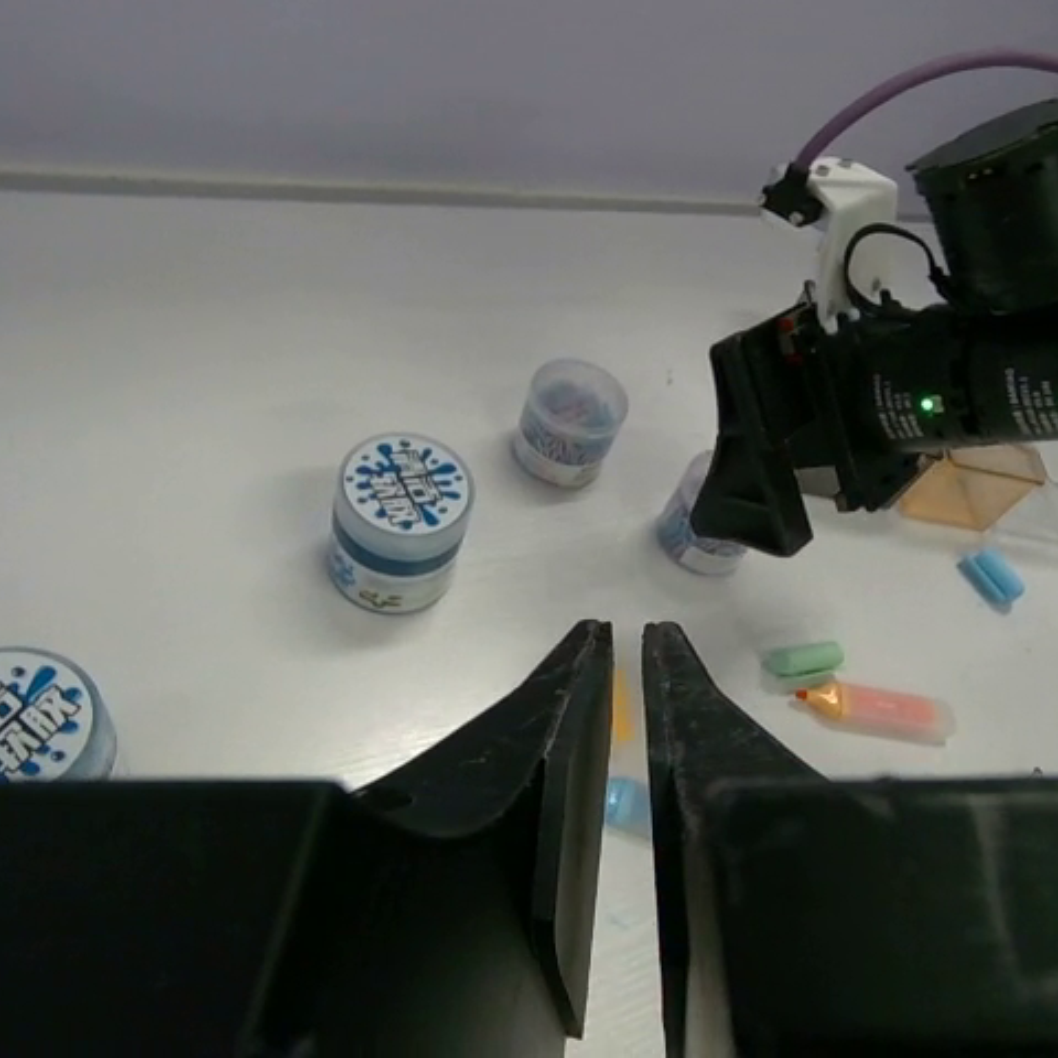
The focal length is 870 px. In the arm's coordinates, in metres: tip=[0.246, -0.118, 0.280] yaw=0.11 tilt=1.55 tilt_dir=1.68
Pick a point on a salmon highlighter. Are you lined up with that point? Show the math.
Salmon highlighter: pixel (895, 715)
Going straight down, the gripper lands at: (427, 969)
Gap right in the image ≈ 0.243 m
Gap up in the image ≈ 0.150 m
Image right, in the arm's axes = (cos(yaw), sin(yaw)) = (cos(0.11), sin(0.11)) = (0.994, 0.110)
Image up, in the arm's axes = (-sin(yaw), cos(yaw)) = (-0.110, 0.994)
Move = gap right · image right + gap up · image up = 0.243 · (0.994, 0.110) + 0.150 · (-0.110, 0.994) = (0.225, 0.176) m
New position = tip + move = (0.246, -0.118) + (0.225, 0.176) = (0.471, 0.058) m
Length of the move = √(0.225² + 0.176²) = 0.286 m
Lined up (within 0.02 m)? 0.286 ≥ 0.02, so no
